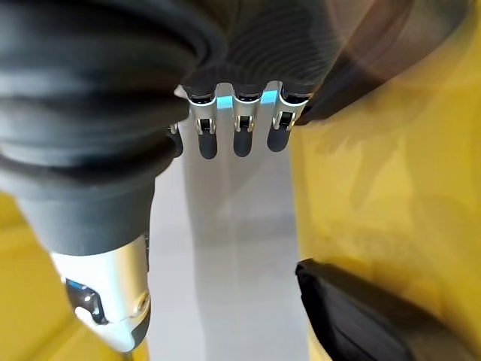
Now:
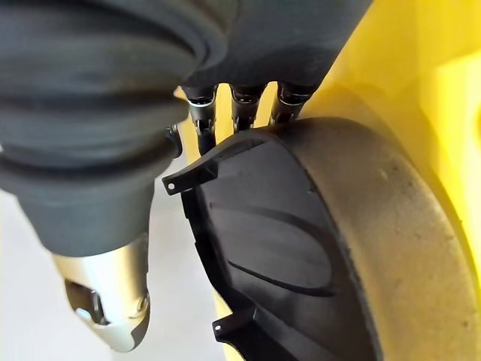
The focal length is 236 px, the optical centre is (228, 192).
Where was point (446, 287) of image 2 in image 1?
out of view
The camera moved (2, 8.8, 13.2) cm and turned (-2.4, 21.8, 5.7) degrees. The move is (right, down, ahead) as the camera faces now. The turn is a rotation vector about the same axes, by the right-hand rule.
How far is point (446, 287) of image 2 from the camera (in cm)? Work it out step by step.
Same point in image 1: out of view, so can't triangulate
Depth by eye ≈ 8.3 cm
